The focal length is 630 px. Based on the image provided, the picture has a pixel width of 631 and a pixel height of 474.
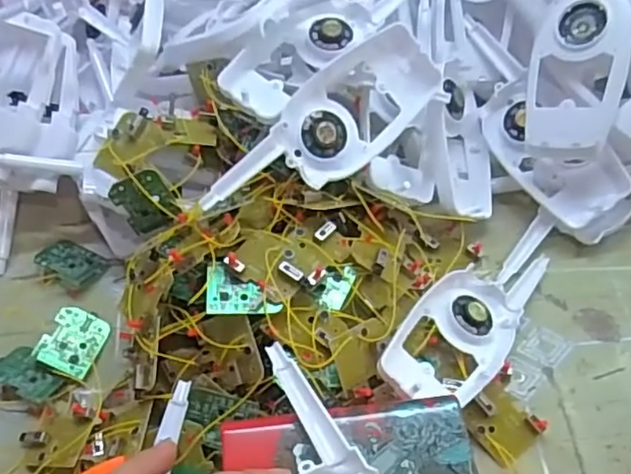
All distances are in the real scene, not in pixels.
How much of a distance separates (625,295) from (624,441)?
0.10 metres

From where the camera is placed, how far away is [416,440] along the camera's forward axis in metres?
0.26

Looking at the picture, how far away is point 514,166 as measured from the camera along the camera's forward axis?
1.477 ft

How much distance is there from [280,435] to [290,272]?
103 millimetres

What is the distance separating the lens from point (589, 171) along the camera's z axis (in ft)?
1.42

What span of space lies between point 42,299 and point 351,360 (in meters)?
0.22

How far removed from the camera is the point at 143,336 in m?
0.36

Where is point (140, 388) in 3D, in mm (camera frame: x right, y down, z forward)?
(-100, 87, 348)

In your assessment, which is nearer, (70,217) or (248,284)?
(248,284)

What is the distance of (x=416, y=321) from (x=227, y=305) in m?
0.11

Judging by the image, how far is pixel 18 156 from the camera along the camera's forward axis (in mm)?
409

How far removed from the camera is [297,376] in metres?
0.27

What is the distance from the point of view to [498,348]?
37.6 centimetres

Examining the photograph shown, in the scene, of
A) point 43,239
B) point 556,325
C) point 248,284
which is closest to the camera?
point 248,284

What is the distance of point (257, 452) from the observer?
0.864ft

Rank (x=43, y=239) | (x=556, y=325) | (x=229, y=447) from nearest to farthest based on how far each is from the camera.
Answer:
1. (x=229, y=447)
2. (x=556, y=325)
3. (x=43, y=239)

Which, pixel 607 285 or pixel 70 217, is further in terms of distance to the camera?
pixel 70 217

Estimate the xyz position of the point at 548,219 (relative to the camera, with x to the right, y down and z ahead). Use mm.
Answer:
(160, -10, 437)

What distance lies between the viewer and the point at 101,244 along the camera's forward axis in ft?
1.45

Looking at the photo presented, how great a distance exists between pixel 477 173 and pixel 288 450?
268mm

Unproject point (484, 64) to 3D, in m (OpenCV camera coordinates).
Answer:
(0.119, -0.119, 0.459)

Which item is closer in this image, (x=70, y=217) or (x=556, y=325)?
(x=556, y=325)

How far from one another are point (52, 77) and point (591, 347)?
1.285 ft
